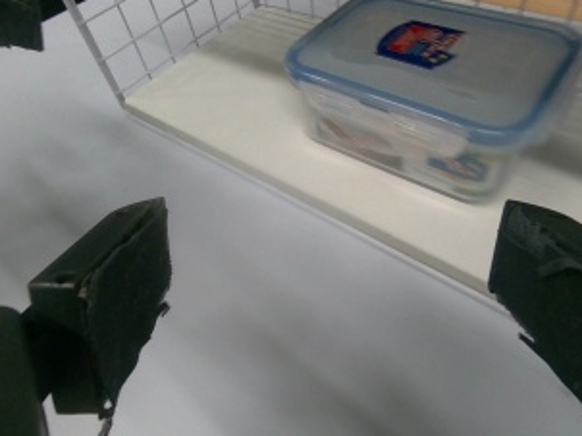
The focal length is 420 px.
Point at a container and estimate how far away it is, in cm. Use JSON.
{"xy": [434, 81], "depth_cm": 18.3}
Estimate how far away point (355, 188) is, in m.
0.22
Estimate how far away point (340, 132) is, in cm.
22.1
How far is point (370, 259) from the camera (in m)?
0.21
